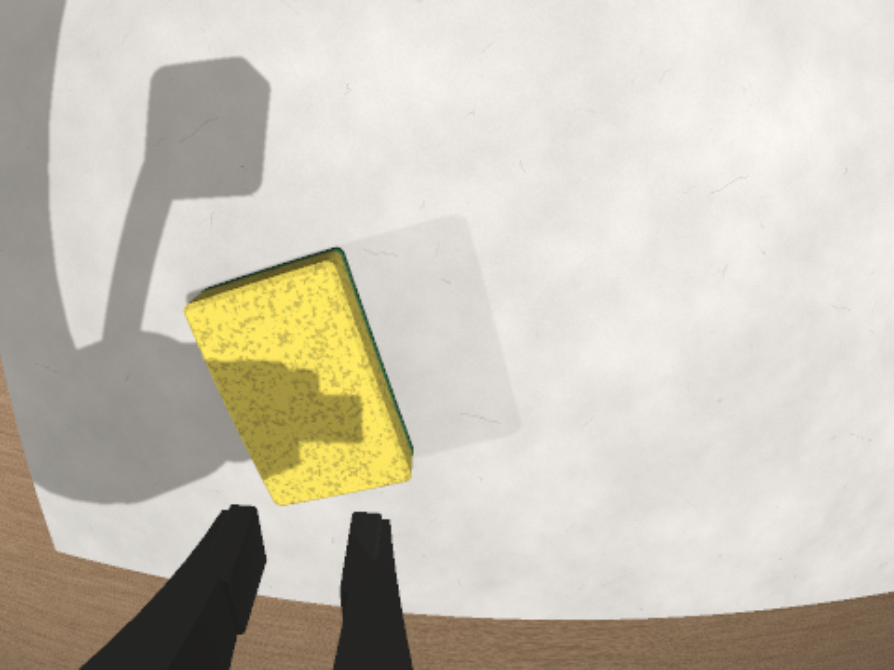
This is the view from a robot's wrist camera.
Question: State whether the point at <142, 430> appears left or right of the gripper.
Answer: Left.

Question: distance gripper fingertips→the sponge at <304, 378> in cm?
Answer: 10.3 centimetres.

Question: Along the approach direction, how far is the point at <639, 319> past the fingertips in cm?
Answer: 12.2 centimetres.

